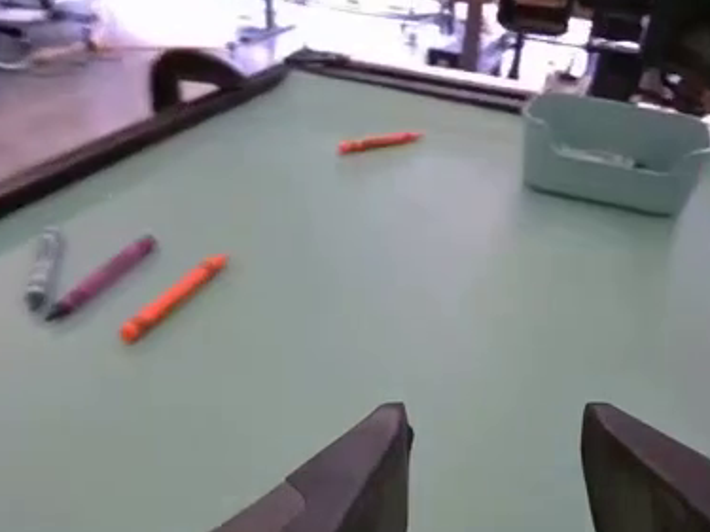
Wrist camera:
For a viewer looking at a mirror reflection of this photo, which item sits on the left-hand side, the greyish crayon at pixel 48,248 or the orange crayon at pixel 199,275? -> the orange crayon
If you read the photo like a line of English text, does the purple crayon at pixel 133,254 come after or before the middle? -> before
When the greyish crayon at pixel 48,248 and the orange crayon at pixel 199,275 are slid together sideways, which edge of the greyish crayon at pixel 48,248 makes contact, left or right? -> right
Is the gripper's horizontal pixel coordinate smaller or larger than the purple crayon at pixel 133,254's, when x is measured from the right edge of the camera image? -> smaller
